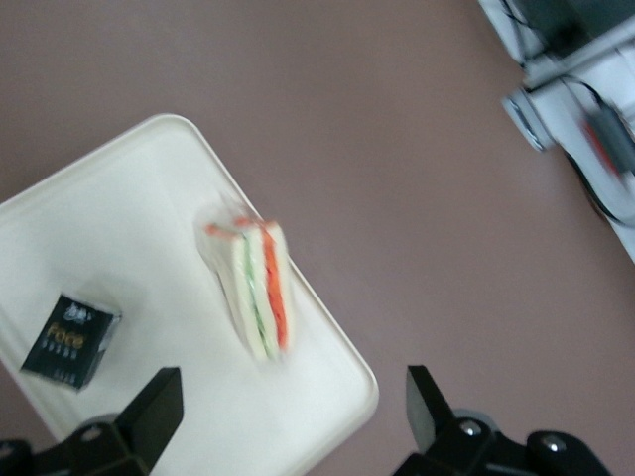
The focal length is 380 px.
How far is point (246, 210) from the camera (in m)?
0.40
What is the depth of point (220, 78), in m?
0.42
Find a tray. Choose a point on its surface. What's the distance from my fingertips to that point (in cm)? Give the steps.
Where the fingertips would meet: at (297, 369), depth ≈ 15.5 cm
Tray: at (129, 228), depth ≈ 37.9 cm
Forward = object depth - fingertip depth = 37.9 - 15.5 = 22.4 cm
Right of the fingertips ≈ -18.2 cm
Down from the fingertips ≈ -6.3 cm
Distance = √(forward² + right² + down²) = √(22.4² + (-18.2)² + (-6.3)²) = 29.5 cm
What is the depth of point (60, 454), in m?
0.09
